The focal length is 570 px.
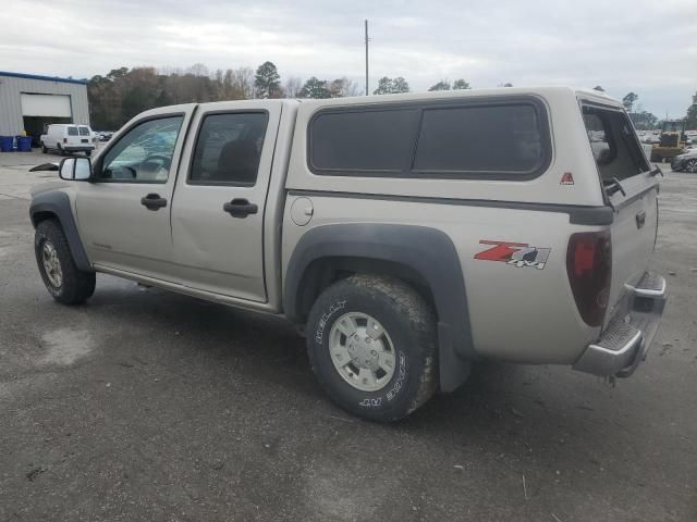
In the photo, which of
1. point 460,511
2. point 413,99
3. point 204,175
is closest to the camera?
point 460,511

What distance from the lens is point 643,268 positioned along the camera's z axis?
3.71m

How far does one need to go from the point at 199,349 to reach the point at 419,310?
2140mm

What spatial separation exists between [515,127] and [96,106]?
78779 mm

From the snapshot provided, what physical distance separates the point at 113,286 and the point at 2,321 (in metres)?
1.34

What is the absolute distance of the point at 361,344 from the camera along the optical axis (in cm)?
335

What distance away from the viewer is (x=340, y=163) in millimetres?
3436

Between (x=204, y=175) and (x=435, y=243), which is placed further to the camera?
(x=204, y=175)

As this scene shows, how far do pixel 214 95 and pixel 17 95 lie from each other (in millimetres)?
31009

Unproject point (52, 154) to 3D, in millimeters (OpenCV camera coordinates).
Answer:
(-19443, -6982, 37656)

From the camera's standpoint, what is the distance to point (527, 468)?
2.96 meters

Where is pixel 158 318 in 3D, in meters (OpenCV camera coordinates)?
(-1.75, 0.53, 5.29)

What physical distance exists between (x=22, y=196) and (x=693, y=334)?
1629 cm

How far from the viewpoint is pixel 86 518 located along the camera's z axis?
8.31ft

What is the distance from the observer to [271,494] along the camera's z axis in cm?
272

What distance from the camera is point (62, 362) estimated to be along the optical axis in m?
4.22

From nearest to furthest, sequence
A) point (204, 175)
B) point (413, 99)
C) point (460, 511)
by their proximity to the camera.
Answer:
1. point (460, 511)
2. point (413, 99)
3. point (204, 175)

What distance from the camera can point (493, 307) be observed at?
9.25 ft

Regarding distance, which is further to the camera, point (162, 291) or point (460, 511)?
point (162, 291)

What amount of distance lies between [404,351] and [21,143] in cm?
4456

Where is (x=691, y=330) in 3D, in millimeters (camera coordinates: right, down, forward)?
(3014, 609, 5039)

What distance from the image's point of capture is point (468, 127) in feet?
9.82

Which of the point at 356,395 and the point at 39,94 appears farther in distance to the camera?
the point at 39,94
